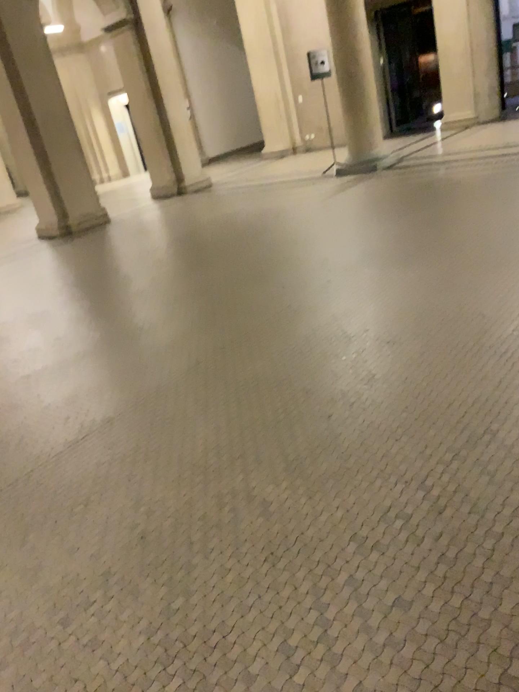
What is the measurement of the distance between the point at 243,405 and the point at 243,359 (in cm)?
55

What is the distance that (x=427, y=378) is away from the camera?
2650 mm

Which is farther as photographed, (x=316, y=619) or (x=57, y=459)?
(x=57, y=459)

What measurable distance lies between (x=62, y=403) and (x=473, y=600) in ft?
8.16

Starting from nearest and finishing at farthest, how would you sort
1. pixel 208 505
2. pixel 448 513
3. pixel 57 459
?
pixel 448 513 < pixel 208 505 < pixel 57 459

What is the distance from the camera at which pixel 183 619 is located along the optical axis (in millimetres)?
1690

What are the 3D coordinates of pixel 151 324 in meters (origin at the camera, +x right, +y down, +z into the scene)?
(-0.79, -0.10, 4.28)

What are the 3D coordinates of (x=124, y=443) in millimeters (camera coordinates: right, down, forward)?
(-631, 494, 2721)

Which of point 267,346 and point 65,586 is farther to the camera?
point 267,346

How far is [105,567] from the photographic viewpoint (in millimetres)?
1971

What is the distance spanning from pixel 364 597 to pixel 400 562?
161 mm

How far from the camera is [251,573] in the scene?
1.79 meters

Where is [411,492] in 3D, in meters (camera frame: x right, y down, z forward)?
(0.52, 0.53, 1.98)

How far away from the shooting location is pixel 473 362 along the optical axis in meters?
2.69

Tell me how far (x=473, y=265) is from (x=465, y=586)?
2779mm

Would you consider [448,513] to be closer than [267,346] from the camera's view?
Yes

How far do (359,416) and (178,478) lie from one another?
81cm

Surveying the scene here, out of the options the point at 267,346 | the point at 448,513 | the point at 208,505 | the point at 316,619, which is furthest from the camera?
the point at 267,346

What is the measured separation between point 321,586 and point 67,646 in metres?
0.77

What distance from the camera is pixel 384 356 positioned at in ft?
9.69

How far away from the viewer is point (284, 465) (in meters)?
2.29

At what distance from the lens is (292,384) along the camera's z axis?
2.90 metres

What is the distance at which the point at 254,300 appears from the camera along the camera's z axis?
168 inches
